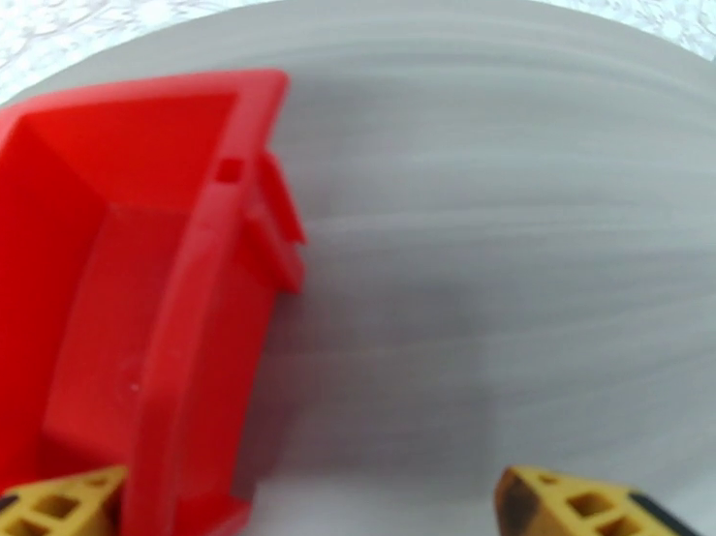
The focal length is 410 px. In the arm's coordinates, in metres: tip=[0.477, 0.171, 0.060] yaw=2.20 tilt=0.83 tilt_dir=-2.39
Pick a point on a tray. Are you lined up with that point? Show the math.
Tray: pixel (524, 289)
Where the gripper would land, going straight down: (350, 478)
Gap right in the image ≈ 0.070 m
Gap up in the image ≈ 0.068 m
Image right, in the arm's axes = (cos(yaw), sin(yaw)) = (cos(2.20), sin(2.20)) = (-0.589, 0.808)
Image up, in the arm's axes = (-sin(yaw), cos(yaw)) = (-0.808, -0.589)
Move = gap right × image right + gap up × image up = 0.070 × (-0.589, 0.808) + 0.068 × (-0.808, -0.589) = (-0.096, 0.017) m
New position = tip + move = (0.477, 0.171) + (-0.096, 0.017) = (0.381, 0.188) m
Distance to move = √((-0.096)² + 0.017²) = 0.097 m
Lined up (within 0.02 m)? 0.097 ≥ 0.02, so no
